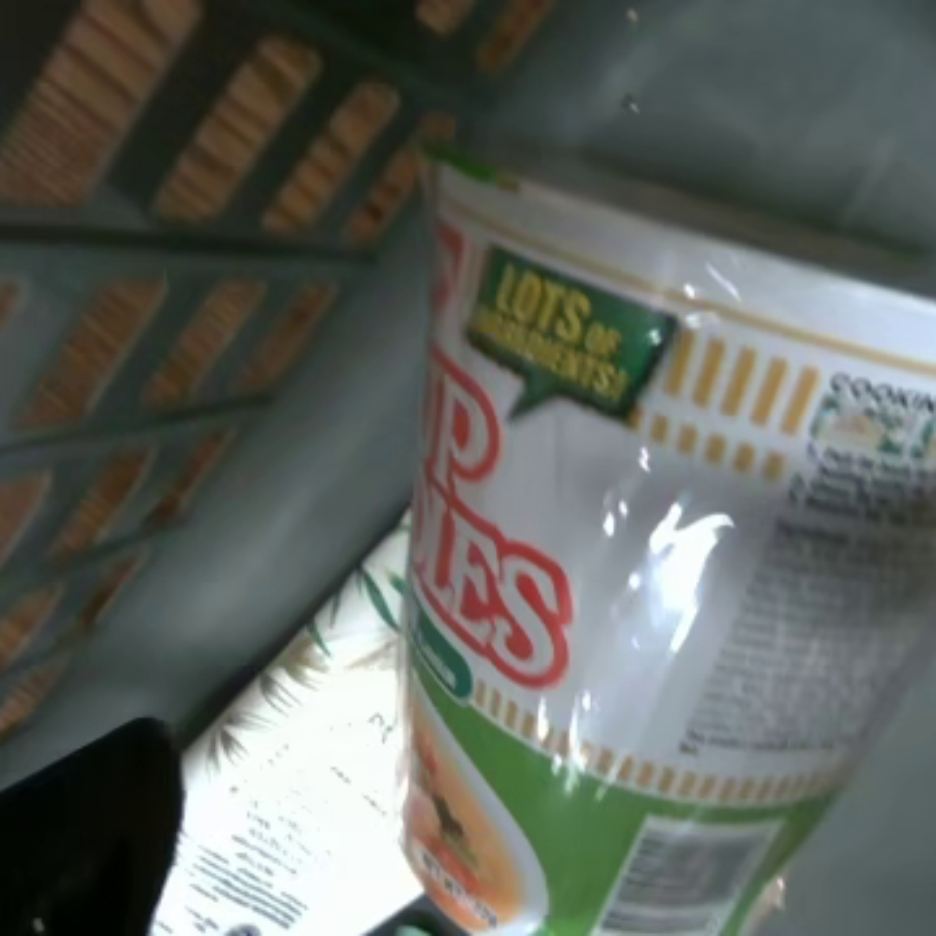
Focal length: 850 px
**Question:** Tell me the horizontal and vertical moves to align the end effector with the white printed packet at 297,783. (in centimetres) Use signs: + is right and down.
**Answer:** [-6.0, 6.7]

**Question:** Tell me the horizontal and vertical moves to align the end effector with the cup at 737,523. (in centimetres) Use signs: + is right and down.
**Answer:** [1.7, -3.0]

**Question:** How far forward is the white printed packet at 297,783, measured from the fingertips along where the gripper points, in centimetres?
**Answer:** 6.1

